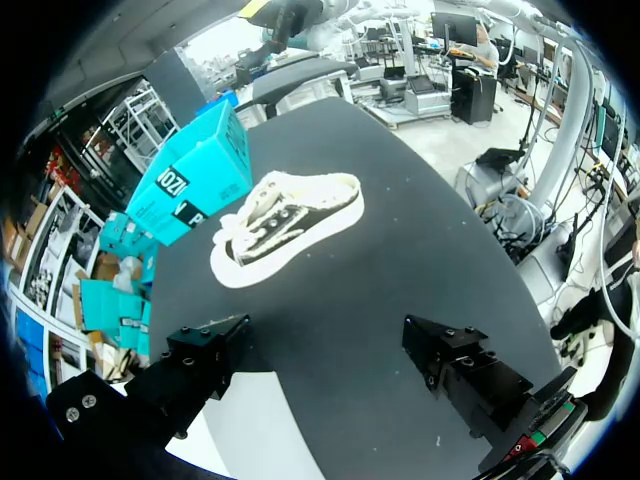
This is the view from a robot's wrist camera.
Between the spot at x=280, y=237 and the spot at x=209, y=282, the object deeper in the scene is the spot at x=209, y=282.
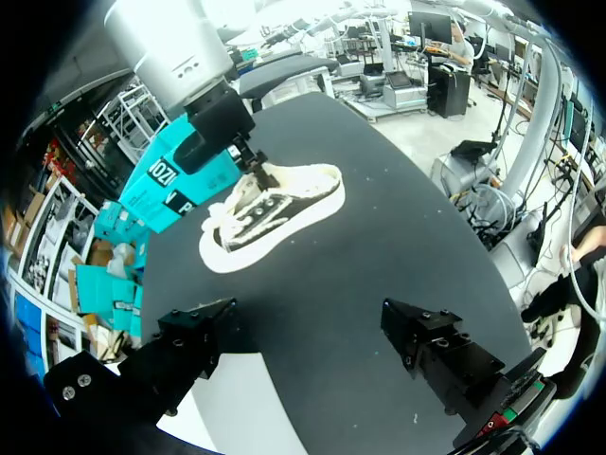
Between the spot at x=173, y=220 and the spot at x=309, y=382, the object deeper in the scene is the spot at x=173, y=220.
